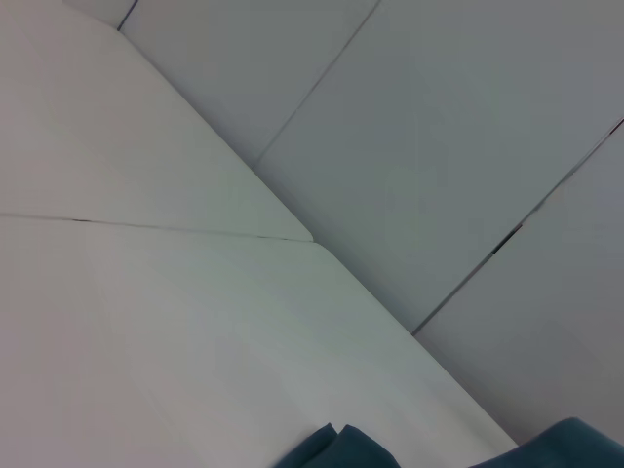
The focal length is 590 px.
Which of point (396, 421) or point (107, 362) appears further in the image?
point (396, 421)

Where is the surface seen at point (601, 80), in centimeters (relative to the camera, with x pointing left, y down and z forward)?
(-37.3, -20.0, 75.8)

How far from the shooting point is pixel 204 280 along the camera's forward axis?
554 mm

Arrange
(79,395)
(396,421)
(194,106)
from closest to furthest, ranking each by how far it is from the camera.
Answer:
(79,395) → (396,421) → (194,106)

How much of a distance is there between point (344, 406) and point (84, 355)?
0.843 ft

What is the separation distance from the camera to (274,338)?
1.826 ft

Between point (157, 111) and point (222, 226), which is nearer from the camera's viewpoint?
point (222, 226)

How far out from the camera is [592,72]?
76.2cm

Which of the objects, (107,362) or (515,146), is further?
(515,146)

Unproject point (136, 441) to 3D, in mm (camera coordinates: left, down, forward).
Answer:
(97, 116, 343)

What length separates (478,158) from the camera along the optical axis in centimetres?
82.9

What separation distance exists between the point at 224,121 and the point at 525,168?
49.0 centimetres

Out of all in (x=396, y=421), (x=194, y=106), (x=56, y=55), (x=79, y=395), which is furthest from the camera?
(x=194, y=106)

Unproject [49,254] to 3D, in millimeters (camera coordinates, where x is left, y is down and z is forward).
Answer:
(183, 12, 428)

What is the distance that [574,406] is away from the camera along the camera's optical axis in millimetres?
785

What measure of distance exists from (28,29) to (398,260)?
587mm

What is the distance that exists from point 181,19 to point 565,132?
652 millimetres

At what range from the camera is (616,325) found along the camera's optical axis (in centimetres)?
76.2

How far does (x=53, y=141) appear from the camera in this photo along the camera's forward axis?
0.571 meters

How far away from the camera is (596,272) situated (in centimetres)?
77.1

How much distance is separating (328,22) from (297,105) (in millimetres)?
132

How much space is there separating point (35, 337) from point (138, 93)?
1.923ft

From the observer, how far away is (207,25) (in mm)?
1012
